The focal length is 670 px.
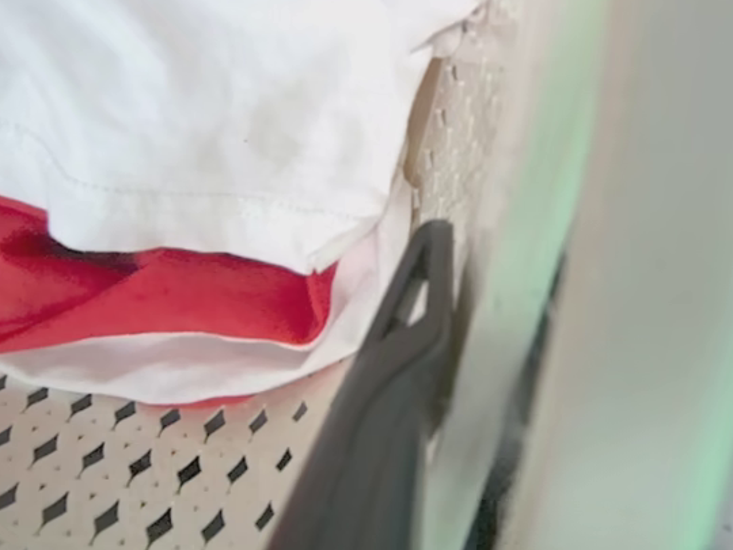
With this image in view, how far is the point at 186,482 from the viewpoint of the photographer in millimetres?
192

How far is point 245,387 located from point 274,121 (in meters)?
0.074

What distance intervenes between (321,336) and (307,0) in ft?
0.291

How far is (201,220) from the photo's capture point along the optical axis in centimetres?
18.0

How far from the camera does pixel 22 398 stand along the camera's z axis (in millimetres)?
211

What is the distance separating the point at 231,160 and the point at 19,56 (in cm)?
5.4

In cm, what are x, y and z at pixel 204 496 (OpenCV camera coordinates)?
(-4.1, 5.7, 18.9)

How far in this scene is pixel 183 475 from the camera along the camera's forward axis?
194 millimetres

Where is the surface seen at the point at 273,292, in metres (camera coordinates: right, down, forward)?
(-0.025, 0.004, 0.192)

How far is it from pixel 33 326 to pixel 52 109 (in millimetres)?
66

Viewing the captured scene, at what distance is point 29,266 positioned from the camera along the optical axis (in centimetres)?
19.2

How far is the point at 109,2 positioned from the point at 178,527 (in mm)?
129

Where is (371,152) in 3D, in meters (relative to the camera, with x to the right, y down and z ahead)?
(0.001, -0.032, 0.176)

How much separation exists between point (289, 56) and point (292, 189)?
0.034 meters

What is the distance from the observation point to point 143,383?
20.1 cm

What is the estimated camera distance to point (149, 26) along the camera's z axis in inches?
6.40

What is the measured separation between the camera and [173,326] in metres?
0.194

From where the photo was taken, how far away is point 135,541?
0.178 meters
